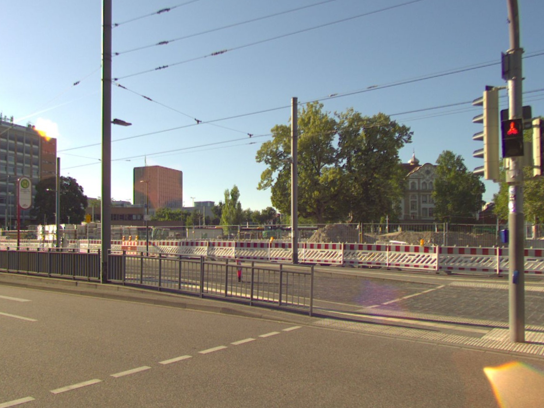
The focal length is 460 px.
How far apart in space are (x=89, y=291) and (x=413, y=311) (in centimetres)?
848

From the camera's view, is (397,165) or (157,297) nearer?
(157,297)

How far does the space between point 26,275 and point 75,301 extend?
164 inches

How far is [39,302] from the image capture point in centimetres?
1142

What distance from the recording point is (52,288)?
44.2 ft

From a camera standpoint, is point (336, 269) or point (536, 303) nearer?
point (536, 303)

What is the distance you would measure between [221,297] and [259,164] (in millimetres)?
62684

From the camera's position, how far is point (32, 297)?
40.4 feet

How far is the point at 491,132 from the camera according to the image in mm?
7541

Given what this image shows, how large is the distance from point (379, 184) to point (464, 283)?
48.8m

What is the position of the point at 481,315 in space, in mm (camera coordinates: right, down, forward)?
(4422, 2324, 10414)

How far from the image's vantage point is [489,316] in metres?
10.3

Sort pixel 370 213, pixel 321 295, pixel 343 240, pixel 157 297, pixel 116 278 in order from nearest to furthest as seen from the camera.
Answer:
pixel 157 297
pixel 116 278
pixel 321 295
pixel 343 240
pixel 370 213

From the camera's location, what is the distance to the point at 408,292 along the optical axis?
585 inches

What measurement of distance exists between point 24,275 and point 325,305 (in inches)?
401

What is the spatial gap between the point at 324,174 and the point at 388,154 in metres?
8.76

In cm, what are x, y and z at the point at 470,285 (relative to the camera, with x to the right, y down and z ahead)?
(666, 270, 1659)

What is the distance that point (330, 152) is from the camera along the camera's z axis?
2740 inches

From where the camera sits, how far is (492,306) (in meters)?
12.1

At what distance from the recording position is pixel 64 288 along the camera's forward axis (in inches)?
516

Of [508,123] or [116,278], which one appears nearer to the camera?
[508,123]

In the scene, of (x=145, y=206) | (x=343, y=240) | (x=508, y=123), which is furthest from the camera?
(x=343, y=240)

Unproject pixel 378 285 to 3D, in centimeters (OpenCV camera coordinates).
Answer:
(372, 282, 1685)
